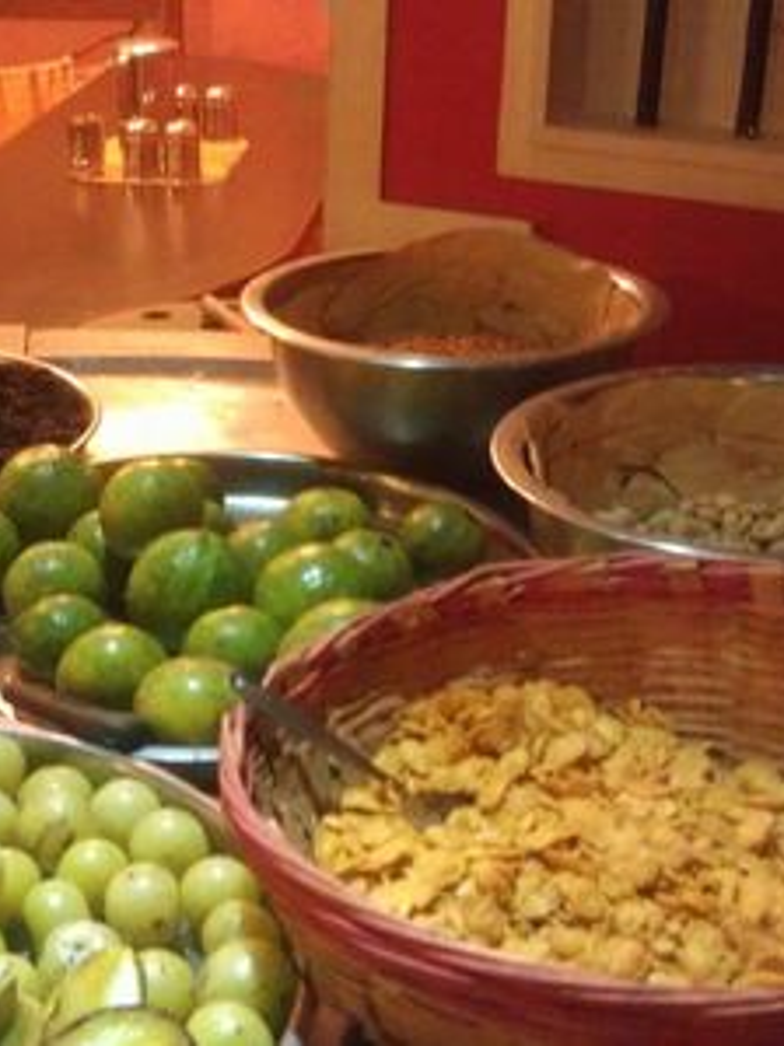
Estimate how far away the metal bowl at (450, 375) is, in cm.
131.8
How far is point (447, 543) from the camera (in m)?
1.166
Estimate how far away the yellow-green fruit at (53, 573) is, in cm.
115.4
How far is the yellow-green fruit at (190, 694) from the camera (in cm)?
101.5
